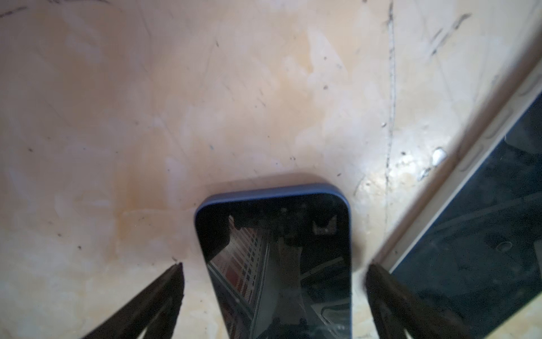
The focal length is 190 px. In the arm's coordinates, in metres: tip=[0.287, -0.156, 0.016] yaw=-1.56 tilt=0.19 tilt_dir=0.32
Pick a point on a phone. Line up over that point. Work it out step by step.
Phone: pixel (273, 236)
Going straight down, the gripper lands at: (273, 270)
Error right in the picture ~ 0.000 m
Error up in the picture ~ 0.020 m
Picture right, in the arm's axes = (cos(yaw), sin(yaw)) = (cos(-1.56), sin(-1.56)) = (0.011, -1.000)
Picture up, in the arm's axes = (-sin(yaw), cos(yaw)) = (1.000, 0.011)
Move = error right * picture right + error up * picture up = 0.000 * (0.011, -1.000) + 0.020 * (1.000, 0.011) = (0.020, 0.000) m
New position = tip + move = (0.287, -0.156) + (0.020, 0.000) = (0.307, -0.156) m
Distance to move = sqrt(0.020**2 + 0.000**2) = 0.02000 m
Lined up already (within 0.02 m)? 0.02000 >= 0.02, so no
